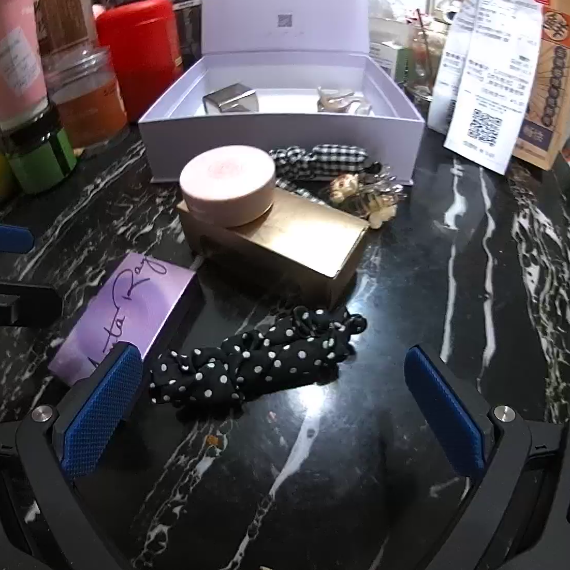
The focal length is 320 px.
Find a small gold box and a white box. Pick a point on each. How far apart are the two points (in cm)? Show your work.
Small gold box: pixel (304, 248), depth ≈ 14.9 cm
White box: pixel (261, 38), depth ≈ 35.0 cm
Gap in the image plane ≈ 27.8 cm
Depth gap = 35.0 − 14.9 = 20.1 cm
Distance = √(gap in the image plane² + depth gap²) = √(27.8² + 20.1²) = 34.3 cm
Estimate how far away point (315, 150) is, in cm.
20.4
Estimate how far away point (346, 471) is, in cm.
11.2
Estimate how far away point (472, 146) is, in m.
0.267
